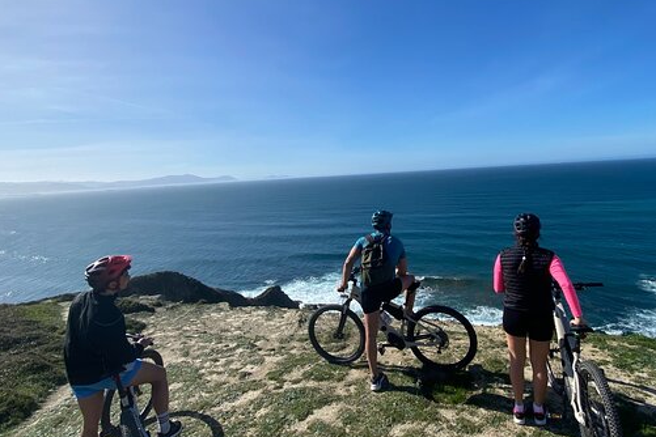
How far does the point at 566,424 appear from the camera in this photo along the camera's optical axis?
5420mm

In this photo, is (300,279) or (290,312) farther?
(300,279)

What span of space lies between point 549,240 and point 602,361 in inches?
1937

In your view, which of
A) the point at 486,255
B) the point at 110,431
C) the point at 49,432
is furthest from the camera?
the point at 486,255

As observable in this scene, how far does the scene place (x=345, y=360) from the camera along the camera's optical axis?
8.43m

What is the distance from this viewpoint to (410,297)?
291 inches

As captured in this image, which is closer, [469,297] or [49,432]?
[49,432]

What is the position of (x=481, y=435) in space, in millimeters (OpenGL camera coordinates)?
(2383, -3364, -5514)

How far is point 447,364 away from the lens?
749 cm

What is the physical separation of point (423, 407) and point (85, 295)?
18.0 ft

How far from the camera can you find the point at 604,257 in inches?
1591

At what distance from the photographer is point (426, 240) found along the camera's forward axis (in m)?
57.3

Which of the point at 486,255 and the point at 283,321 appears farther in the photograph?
the point at 486,255

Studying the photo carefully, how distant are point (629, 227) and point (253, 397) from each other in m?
67.5

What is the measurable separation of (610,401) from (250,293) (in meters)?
40.6

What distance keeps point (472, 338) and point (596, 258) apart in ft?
144

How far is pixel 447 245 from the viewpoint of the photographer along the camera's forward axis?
52.6 meters

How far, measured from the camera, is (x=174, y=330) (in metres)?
13.5

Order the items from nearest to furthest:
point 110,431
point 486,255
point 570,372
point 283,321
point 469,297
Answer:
point 570,372 → point 110,431 → point 283,321 → point 469,297 → point 486,255

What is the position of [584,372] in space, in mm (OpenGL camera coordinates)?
(3392, -2041, -4559)

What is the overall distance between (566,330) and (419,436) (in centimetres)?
276

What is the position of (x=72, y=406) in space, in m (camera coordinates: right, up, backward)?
(-5.39, -4.05, -8.66)

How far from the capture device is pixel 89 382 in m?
5.20
